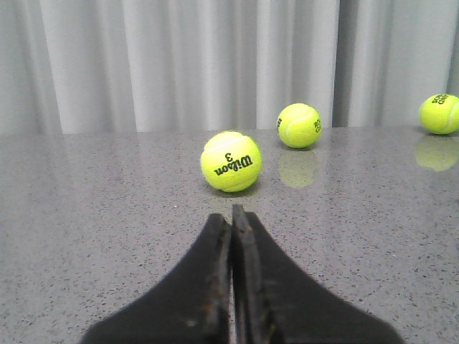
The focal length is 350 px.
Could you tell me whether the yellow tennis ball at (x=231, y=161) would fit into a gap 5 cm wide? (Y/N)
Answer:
N
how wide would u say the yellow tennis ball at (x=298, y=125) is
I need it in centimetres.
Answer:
6.4
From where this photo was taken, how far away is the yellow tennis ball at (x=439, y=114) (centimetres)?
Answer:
56.4
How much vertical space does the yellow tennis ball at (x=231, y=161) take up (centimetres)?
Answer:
6.5
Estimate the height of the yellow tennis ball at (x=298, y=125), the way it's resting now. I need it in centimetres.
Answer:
6.3
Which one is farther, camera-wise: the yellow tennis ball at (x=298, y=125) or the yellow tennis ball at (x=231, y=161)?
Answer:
yellow tennis ball at (x=298, y=125)
